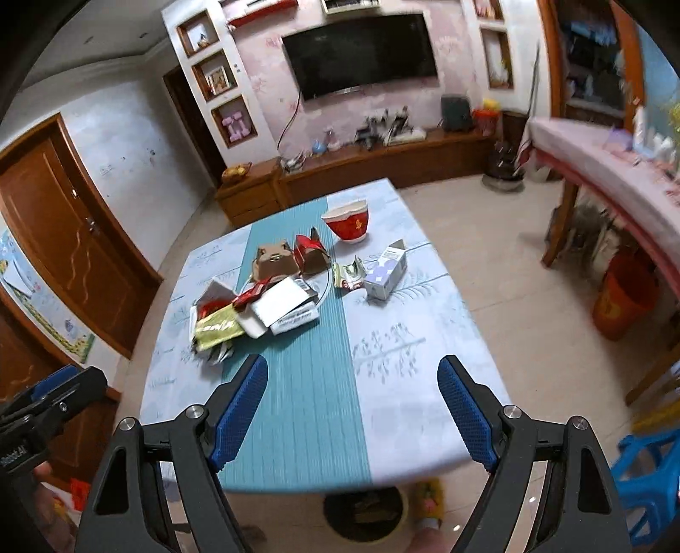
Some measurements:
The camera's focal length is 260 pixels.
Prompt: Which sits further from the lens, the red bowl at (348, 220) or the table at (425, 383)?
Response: The red bowl

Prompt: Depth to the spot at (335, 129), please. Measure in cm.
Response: 187.7 cm

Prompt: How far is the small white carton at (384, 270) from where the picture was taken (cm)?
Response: 43.3 cm

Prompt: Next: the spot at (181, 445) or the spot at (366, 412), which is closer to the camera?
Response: The spot at (181, 445)

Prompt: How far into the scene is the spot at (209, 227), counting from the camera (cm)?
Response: 243.9 cm

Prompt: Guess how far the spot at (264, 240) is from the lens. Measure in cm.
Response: 65.4 cm

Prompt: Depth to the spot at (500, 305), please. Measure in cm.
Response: 107.3 cm

